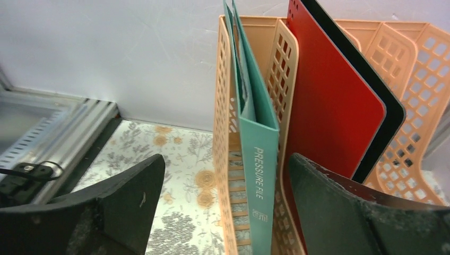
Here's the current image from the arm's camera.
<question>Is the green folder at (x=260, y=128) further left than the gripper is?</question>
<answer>No.</answer>
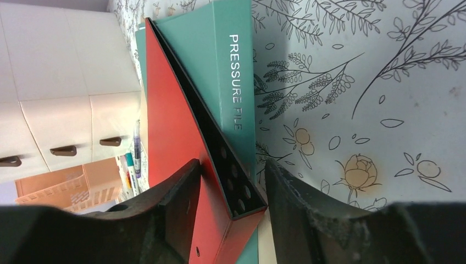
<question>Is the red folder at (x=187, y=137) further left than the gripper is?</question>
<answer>Yes.</answer>
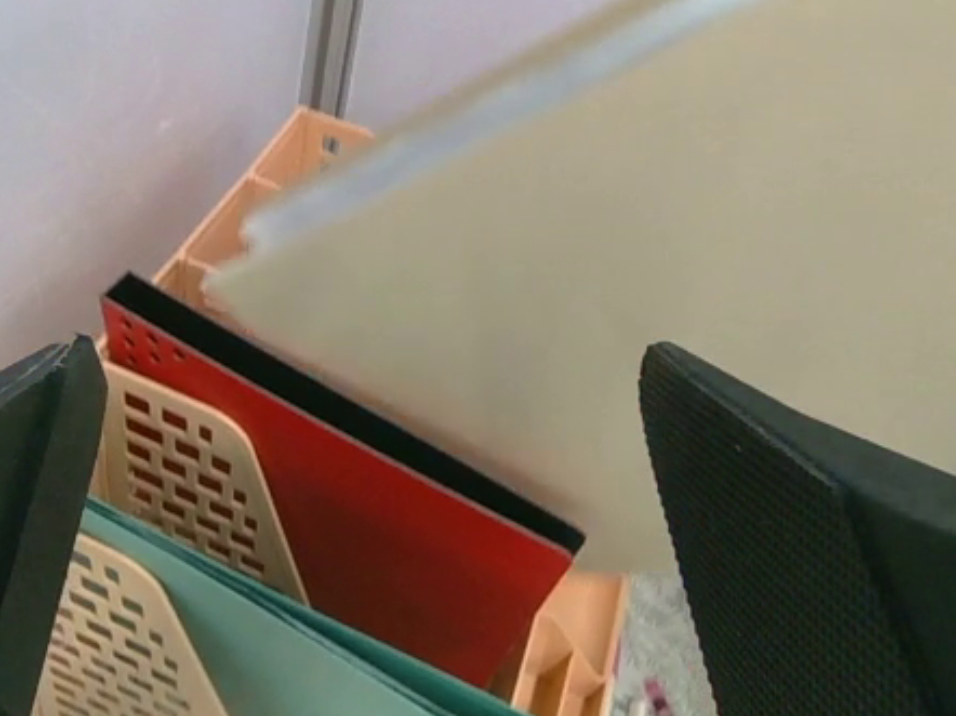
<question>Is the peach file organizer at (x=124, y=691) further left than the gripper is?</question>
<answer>Yes.</answer>
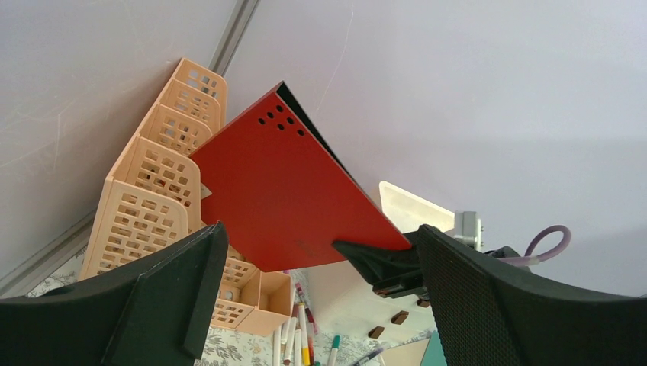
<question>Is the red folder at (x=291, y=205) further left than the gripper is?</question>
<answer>Yes.</answer>
